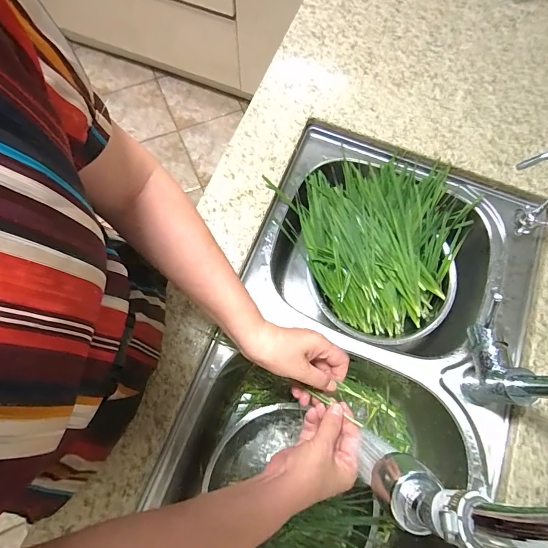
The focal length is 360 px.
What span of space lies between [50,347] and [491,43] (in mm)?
878

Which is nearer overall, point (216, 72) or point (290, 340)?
point (290, 340)

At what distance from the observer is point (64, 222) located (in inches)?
7.80

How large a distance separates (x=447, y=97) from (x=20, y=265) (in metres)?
0.703

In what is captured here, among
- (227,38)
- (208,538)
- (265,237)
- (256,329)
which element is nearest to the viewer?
(208,538)

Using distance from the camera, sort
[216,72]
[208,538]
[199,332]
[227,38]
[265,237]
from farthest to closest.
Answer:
[216,72], [227,38], [265,237], [199,332], [208,538]

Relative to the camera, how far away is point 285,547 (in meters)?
0.535

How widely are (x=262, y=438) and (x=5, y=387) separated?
47.2 centimetres

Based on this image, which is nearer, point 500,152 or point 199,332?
point 199,332

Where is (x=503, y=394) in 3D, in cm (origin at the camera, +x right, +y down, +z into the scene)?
(28.3, 14.9, 44.7)

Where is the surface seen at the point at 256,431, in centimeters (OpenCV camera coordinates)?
(-2.8, 25.5, 58.6)

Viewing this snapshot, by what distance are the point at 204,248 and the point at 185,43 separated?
4.487ft

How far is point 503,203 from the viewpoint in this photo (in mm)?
617

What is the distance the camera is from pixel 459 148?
61.1 centimetres

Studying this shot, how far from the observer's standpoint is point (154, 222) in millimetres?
346

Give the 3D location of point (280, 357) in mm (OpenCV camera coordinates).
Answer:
(7, 90, 392)

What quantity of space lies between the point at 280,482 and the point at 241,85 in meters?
1.497

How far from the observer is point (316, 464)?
35.3cm

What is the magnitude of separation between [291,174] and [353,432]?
0.400m

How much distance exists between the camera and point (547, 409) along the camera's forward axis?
19.00 inches

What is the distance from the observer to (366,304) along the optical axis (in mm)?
609

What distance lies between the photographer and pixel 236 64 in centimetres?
139.3

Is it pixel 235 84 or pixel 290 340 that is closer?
pixel 290 340
